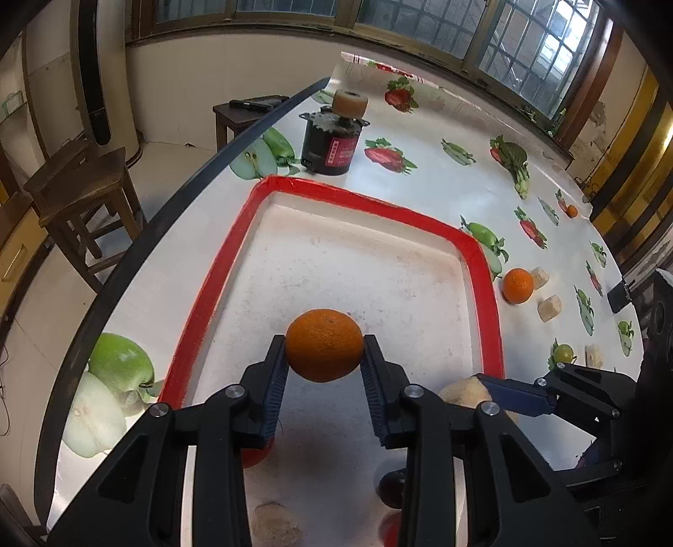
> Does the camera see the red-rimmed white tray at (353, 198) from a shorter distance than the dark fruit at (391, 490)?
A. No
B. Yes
A
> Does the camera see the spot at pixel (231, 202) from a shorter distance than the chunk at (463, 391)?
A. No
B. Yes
A
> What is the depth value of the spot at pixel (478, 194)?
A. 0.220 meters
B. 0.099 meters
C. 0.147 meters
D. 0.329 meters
D
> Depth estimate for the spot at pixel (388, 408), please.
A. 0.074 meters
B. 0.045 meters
A
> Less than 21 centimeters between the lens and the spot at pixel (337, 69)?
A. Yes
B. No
B
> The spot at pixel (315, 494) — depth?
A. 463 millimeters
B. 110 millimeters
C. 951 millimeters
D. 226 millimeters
B
